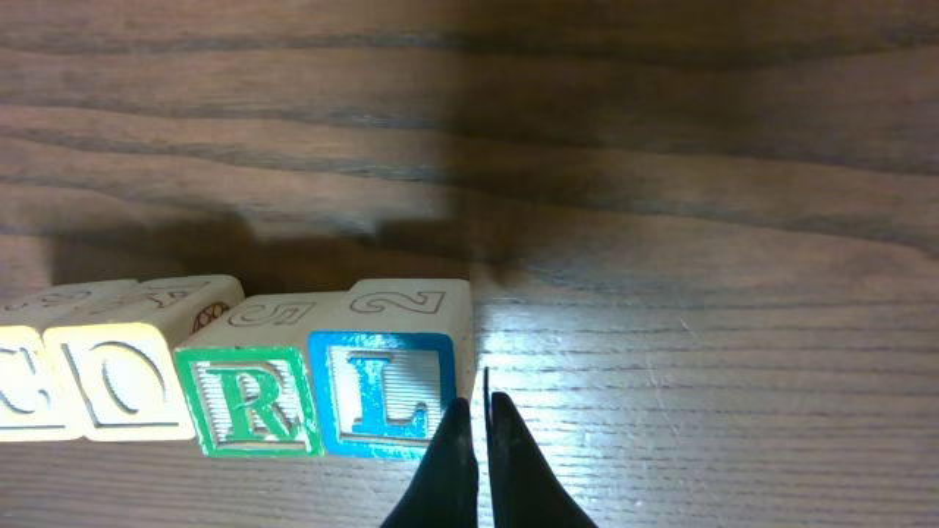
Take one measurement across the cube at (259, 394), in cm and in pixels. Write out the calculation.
Real size ≈ 3.8 cm
Edge pixels: (259, 296), (259, 455)
Size in pixels = 455 - 296 = 159 px
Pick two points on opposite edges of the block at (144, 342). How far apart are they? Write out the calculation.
Real size ≈ 3.9 cm
Edge pixels: (143, 283), (146, 438)
Size in pixels = √((146 - 143)² + (438 - 283)²) = 155 px
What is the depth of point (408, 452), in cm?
9.9
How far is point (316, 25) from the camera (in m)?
0.106
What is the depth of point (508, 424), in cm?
7.9
